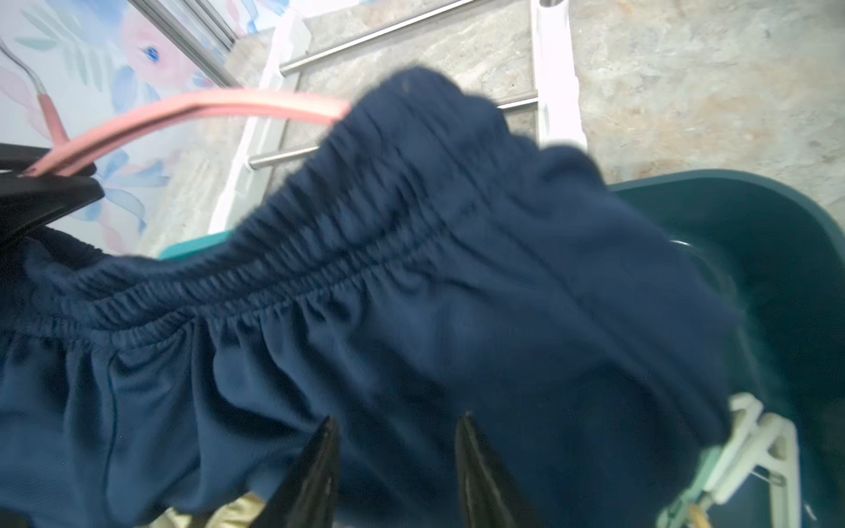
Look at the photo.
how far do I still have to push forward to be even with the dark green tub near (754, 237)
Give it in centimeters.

around 11.0 cm

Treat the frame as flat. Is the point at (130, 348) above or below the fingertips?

above

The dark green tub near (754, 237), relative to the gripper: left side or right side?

right

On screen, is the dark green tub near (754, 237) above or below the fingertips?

above

